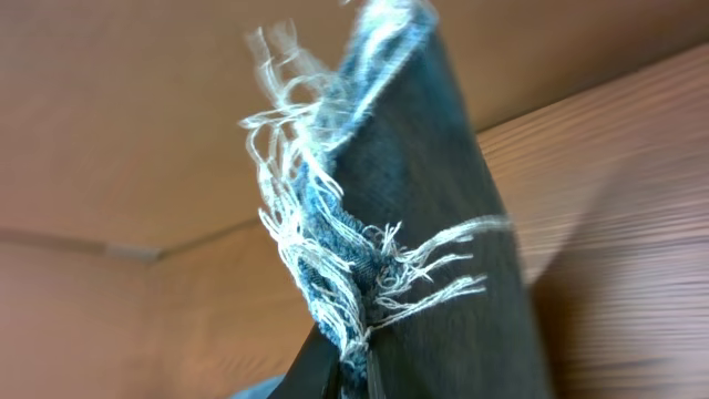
(1) Which is nearer in depth, the point at 626,327 or the point at 75,201?
A. the point at 75,201 B. the point at 626,327
Solution: B
(2) What's the camera depth reading for the point at 329,36?
A. 28.3 centimetres B. 13.2 centimetres
Solution: A
(3) Tell me the distance between the point at 482,67 and the point at 34,380.
A. 109.4 centimetres B. 372.0 centimetres C. 164.6 centimetres D. 247.4 centimetres
Solution: A
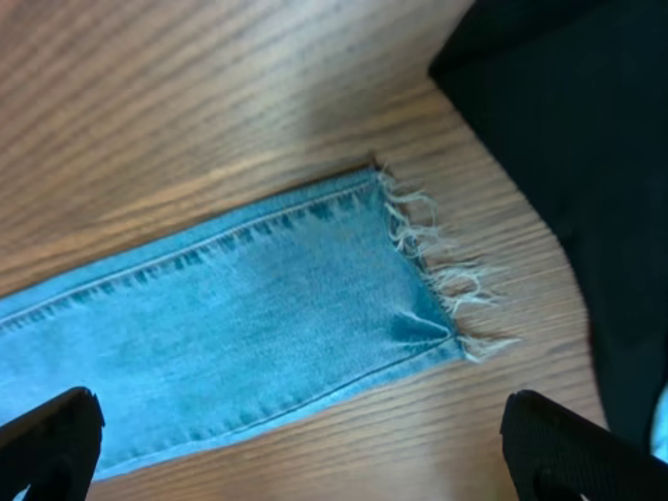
(4) Which is nearer in depth, the point at 304,184 or the point at 390,441?
A. the point at 390,441 B. the point at 304,184
Solution: B
(5) What's the camera depth reading for the point at 394,252?
A. 48.9 centimetres B. 25.0 centimetres C. 12.8 centimetres D. 6.5 centimetres
Solution: B
(6) Tell me the distance between the point at 394,252 and the point at 390,441.
A. 8.1 centimetres B. 28.4 centimetres C. 15.1 centimetres
Solution: C
